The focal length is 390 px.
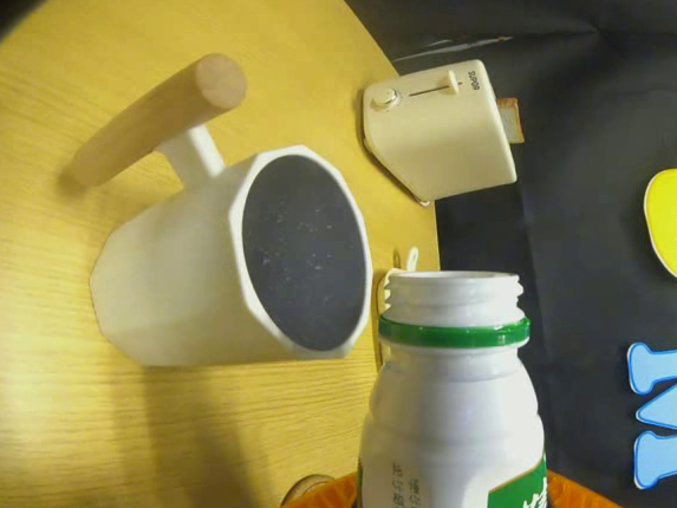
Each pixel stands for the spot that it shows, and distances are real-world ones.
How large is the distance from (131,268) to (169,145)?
51mm

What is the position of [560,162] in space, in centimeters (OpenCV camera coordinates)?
(44.2, -24.3, 70.1)

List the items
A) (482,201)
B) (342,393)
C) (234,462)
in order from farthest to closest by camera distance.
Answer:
1. (482,201)
2. (342,393)
3. (234,462)

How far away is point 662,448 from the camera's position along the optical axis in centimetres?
46.8

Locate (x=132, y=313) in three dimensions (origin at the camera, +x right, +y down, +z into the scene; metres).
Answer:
(-0.079, 0.020, 0.131)

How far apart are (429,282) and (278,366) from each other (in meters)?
0.202

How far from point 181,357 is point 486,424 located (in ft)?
0.366

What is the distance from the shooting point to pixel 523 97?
77.0 cm

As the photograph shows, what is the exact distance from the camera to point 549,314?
648 millimetres

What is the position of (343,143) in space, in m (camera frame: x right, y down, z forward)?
(-0.002, -0.148, 0.441)

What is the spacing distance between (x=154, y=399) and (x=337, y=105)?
0.406 metres

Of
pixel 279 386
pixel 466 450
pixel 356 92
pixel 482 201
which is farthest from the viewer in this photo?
pixel 482 201

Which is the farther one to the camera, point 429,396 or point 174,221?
point 174,221

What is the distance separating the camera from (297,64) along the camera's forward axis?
372 mm

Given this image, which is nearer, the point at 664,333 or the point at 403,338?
the point at 403,338

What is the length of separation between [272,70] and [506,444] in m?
0.376

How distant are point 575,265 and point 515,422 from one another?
0.705 meters

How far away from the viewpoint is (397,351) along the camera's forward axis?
0.285 ft

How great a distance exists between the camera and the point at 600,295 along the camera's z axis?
0.610 meters

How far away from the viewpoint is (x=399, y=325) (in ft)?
0.279

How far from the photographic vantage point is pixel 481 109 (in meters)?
0.375

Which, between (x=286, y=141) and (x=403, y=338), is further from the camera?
(x=286, y=141)

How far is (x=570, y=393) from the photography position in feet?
1.948
